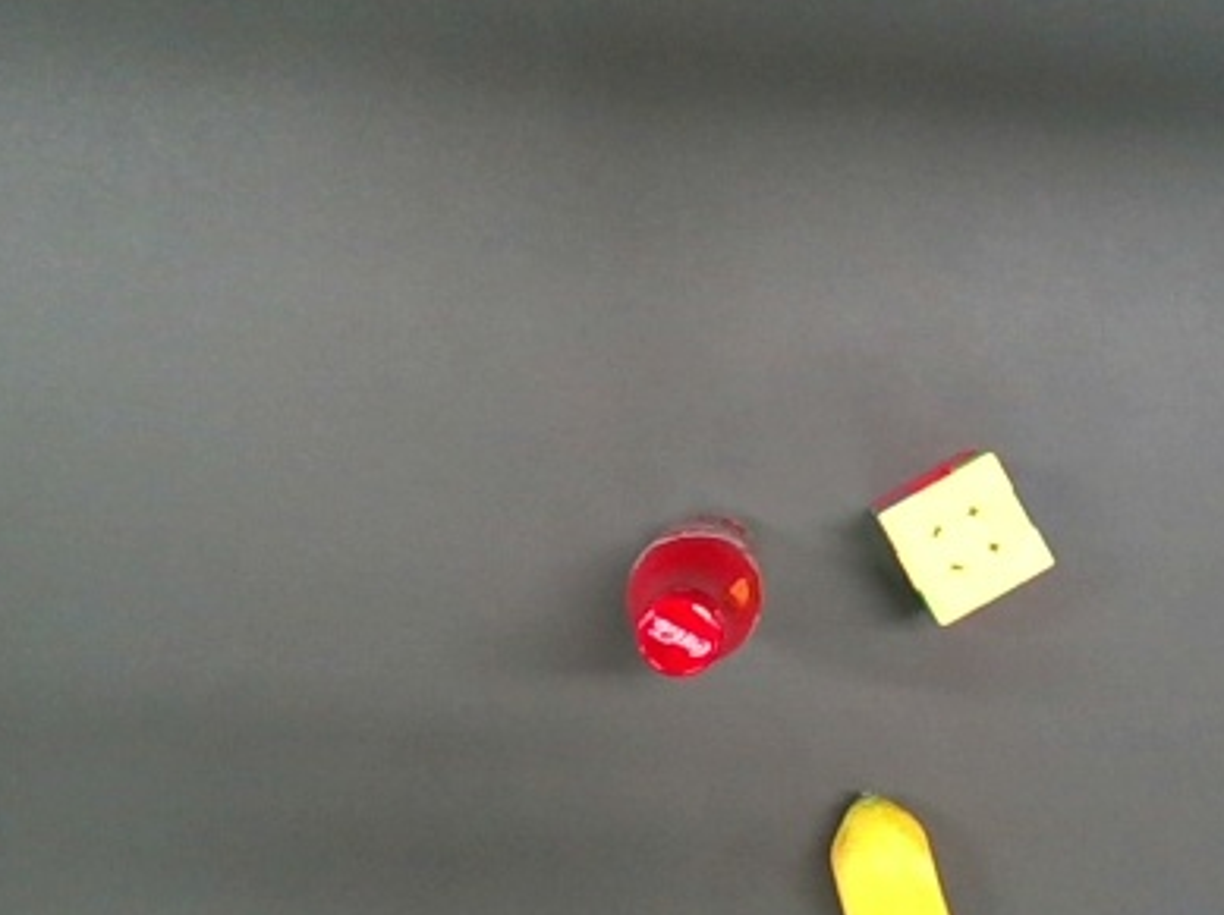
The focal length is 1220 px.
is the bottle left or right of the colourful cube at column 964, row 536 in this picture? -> Left.
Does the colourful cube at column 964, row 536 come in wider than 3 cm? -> Yes.
